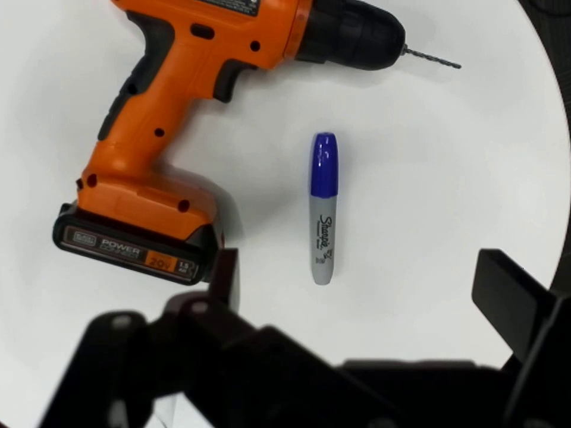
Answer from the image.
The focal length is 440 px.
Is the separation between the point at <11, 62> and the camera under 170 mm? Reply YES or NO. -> NO
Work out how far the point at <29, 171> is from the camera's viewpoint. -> 340 mm
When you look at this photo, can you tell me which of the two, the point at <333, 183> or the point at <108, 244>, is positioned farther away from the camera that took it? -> The point at <333, 183>
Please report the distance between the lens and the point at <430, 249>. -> 392 mm
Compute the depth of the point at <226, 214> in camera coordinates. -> 364 mm
